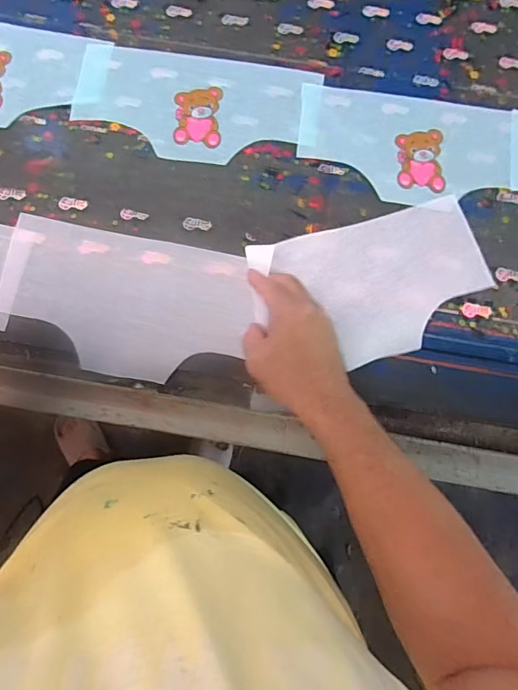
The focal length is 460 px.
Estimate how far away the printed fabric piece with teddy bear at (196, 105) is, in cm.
58.8
